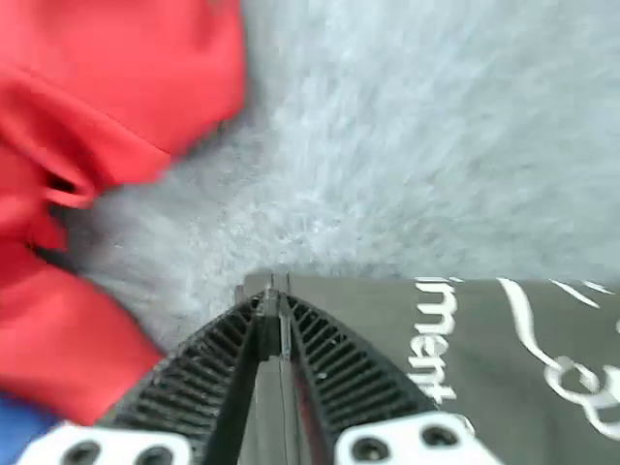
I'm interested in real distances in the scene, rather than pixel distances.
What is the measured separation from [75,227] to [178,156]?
55 millimetres

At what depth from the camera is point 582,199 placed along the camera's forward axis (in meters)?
0.20

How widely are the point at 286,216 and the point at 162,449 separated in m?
0.13

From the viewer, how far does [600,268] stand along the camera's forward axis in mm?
201

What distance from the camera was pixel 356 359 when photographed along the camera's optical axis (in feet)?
0.32

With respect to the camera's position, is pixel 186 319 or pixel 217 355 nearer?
pixel 217 355

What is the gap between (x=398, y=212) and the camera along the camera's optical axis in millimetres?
197

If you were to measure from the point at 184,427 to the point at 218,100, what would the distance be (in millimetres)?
131

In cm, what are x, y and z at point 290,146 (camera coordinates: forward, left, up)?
(19.1, 0.8, 3.8)

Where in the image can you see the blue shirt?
(19, 430)

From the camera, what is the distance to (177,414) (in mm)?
82

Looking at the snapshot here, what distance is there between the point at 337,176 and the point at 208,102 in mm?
62

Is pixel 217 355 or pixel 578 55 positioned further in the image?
pixel 578 55

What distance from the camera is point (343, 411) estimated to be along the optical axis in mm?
81

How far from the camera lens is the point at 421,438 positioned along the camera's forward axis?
75 mm

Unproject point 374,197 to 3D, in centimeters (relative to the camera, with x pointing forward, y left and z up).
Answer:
(19.5, -2.9, 1.7)

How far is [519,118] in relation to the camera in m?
0.19
